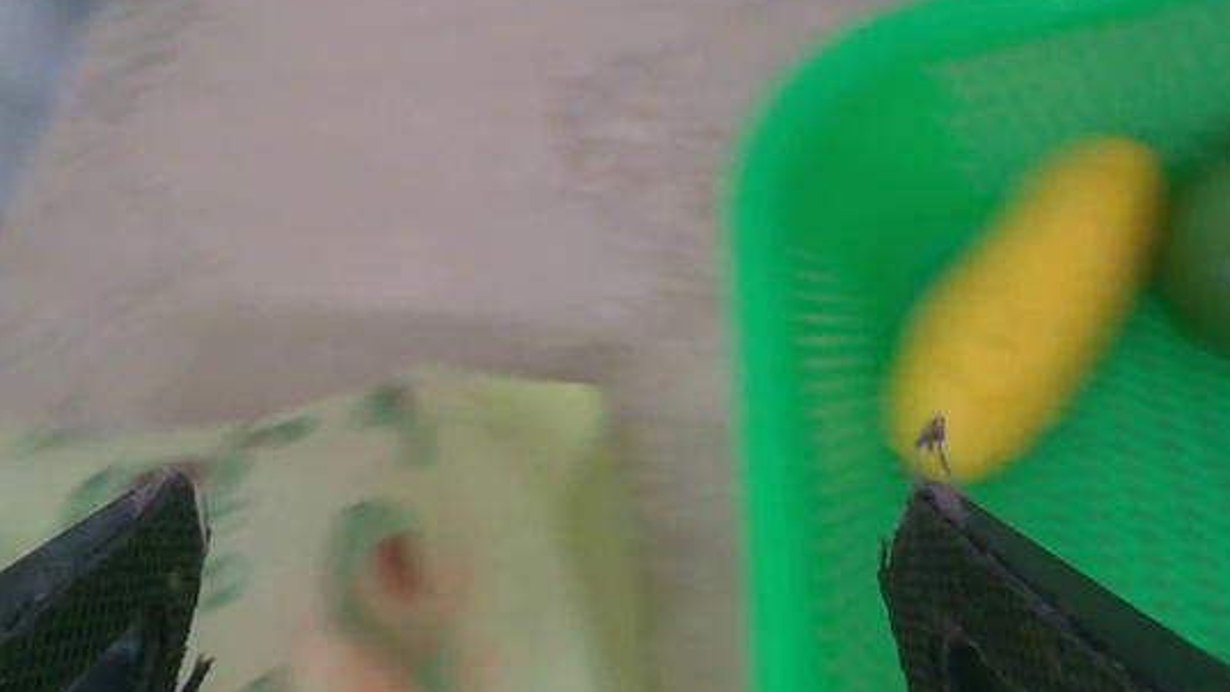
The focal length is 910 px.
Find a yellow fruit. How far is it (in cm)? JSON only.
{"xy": [1008, 331], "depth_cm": 27.2}
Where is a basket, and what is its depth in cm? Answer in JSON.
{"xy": [880, 156], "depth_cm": 30.2}
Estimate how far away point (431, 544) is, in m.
0.274
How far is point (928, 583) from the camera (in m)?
0.085
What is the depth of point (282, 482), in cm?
29.8
